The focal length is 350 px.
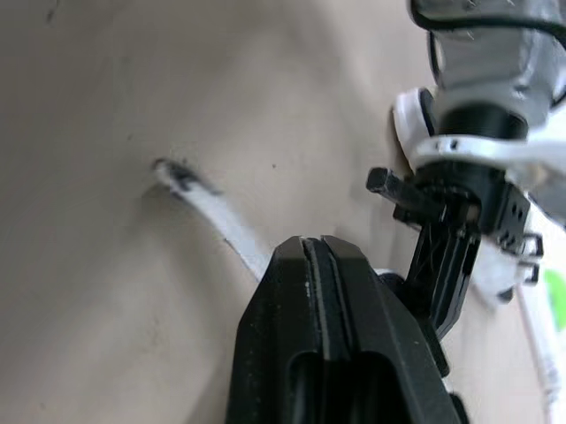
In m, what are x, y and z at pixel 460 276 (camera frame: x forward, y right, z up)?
(0.182, 0.094, -0.033)

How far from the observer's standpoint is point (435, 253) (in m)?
0.18

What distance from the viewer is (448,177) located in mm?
181

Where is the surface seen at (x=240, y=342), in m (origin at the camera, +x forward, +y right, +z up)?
(0.062, -0.008, -0.023)

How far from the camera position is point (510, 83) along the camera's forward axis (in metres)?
0.18

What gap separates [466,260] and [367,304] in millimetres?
143

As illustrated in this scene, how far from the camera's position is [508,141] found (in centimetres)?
17.8

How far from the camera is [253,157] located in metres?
0.18

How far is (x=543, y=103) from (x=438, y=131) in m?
0.05

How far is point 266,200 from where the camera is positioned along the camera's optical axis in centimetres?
18.4

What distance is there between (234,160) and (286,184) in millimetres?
35

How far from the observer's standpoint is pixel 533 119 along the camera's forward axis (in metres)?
0.18

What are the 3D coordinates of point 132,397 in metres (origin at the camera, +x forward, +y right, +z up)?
(0.133, -0.058, -0.071)

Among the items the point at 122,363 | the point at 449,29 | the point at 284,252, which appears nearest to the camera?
the point at 284,252

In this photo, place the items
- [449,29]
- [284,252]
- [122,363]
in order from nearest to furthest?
[284,252] → [122,363] → [449,29]

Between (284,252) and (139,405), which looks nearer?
(284,252)

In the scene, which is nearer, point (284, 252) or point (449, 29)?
point (284, 252)

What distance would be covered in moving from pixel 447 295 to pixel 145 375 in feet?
0.49

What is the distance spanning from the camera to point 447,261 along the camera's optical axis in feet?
0.59

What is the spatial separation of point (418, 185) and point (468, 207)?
2.9cm

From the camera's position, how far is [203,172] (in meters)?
0.16

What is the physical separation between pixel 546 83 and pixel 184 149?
18.6cm
